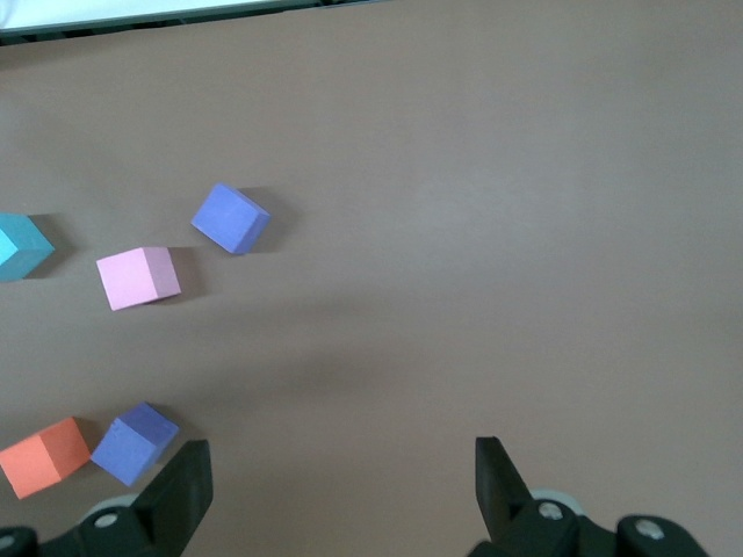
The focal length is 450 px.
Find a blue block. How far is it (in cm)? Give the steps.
Location: (228, 217)
Edges: (216, 241), (246, 196)
Size in the image = √((246 − 216)² + (241 − 196)²) = 54 px
Physical size ≈ 6.3 cm
Depth = focal length × physical size / size in the image = 450 × 6.3 / 54 = 52.5 cm
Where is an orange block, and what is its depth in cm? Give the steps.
Location: (40, 461)
Edges: (34, 435), (57, 482)
Size in the image = √((57 − 34)² + (482 − 435)²) = 52 px
Physical size ≈ 6.3 cm
Depth = focal length × physical size / size in the image = 450 × 6.3 / 52 = 54.5 cm
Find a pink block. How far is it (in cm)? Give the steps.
Location: (137, 277)
Edges: (131, 250), (146, 302)
Size in the image = √((146 − 131)² + (302 − 250)²) = 54 px
Physical size ≈ 6.3 cm
Depth = focal length × physical size / size in the image = 450 × 6.3 / 54 = 52.5 cm
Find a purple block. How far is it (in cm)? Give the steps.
Location: (141, 434)
Edges: (111, 426), (156, 459)
Size in the image = √((156 − 111)² + (459 − 426)²) = 56 px
Physical size ≈ 6.7 cm
Depth = focal length × physical size / size in the image = 450 × 6.7 / 56 = 53.8 cm
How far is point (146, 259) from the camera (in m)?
0.519
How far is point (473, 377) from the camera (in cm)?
57.4
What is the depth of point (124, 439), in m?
0.535
